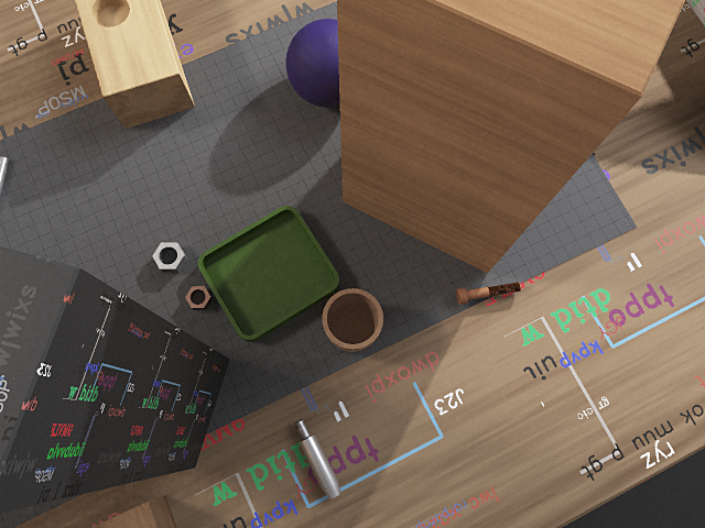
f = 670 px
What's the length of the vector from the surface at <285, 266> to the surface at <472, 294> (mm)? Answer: 110 mm.
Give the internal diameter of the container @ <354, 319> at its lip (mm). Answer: 28 mm.
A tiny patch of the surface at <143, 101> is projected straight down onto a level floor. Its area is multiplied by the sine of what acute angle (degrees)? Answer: 0°.
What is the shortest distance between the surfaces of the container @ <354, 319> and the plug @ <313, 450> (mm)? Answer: 44 mm.
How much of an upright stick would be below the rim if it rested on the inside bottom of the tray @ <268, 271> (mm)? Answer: 8 mm.
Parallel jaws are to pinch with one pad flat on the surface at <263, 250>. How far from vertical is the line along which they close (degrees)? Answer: 0°.
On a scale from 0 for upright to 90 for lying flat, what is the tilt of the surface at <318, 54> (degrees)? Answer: 68°.
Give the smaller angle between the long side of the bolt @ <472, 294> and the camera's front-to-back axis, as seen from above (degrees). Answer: 79°.
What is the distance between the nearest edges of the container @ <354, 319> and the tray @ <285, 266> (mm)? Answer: 7 mm.
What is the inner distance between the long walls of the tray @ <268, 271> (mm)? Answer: 55 mm.
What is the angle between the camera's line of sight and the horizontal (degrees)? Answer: 76°.
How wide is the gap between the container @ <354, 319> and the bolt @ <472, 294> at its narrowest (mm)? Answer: 48 mm.
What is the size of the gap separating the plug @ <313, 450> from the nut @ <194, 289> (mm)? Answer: 84 mm.
